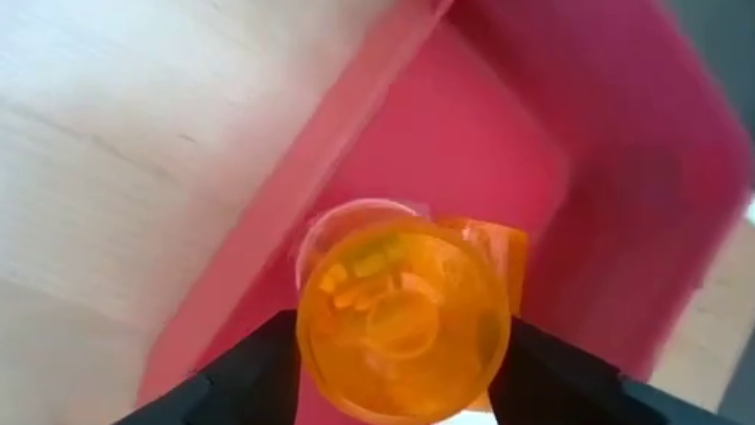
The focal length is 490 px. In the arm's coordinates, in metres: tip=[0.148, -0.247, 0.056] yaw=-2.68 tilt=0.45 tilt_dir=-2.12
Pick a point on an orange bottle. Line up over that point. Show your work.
Orange bottle: pixel (403, 322)
Going straight down, the gripper lands at: (386, 340)
Error right in the image ≈ -0.007 m, ignoring height (the point only appears right of the landing spot because of the viewpoint)
Error up in the image ≈ 0.010 m
Image right, in the arm's axes = (cos(yaw), sin(yaw)) = (cos(-2.68), sin(-2.68)) = (-0.895, -0.445)
Image up, in the arm's axes = (-sin(yaw), cos(yaw)) = (0.445, -0.895)
Move = error right · image right + error up · image up = -0.007 · (-0.895, -0.445) + 0.010 · (0.445, -0.895) = (0.011, -0.006) m
Goal = tip + move = (0.148, -0.247) + (0.011, -0.006) = (0.159, -0.253) m
Length of the move = √(0.011² + (-0.006)²) = 0.013 m
Already lined up (within 0.02 m)? 0.013 < 0.02, so yes
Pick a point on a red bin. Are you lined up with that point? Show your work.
Red bin: pixel (613, 167)
Going straight down, the gripper lands at: (386, 340)
Error right in the image ≈ 0.130 m
Error up in the image ≈ 0.045 m
Image right, in the arm's axes = (cos(yaw), sin(yaw)) = (cos(-2.68), sin(-2.68)) = (-0.895, -0.445)
Image up, in the arm's axes = (-sin(yaw), cos(yaw)) = (0.445, -0.895)
Move = error right · image right + error up · image up = 0.130 · (-0.895, -0.445) + 0.045 · (0.445, -0.895) = (-0.096, -0.098) m
Goal = tip + move = (0.148, -0.247) + (-0.096, -0.098) = (0.052, -0.345) m
Length of the move = √((-0.096)² + (-0.098)²) = 0.137 m
Lined up (within 0.02 m)? 0.137 ≥ 0.02, so no
